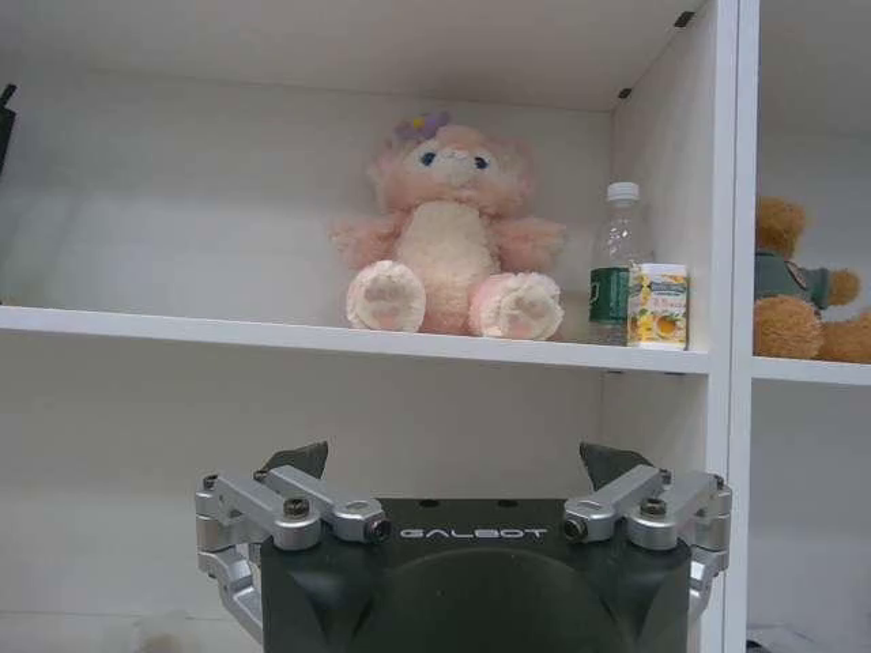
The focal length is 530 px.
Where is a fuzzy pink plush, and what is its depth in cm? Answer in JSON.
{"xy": [455, 259], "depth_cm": 53.2}
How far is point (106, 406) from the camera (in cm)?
64.8
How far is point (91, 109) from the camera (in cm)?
67.0
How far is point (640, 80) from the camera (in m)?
0.62
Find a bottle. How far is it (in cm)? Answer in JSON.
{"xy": [621, 245], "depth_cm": 54.6}
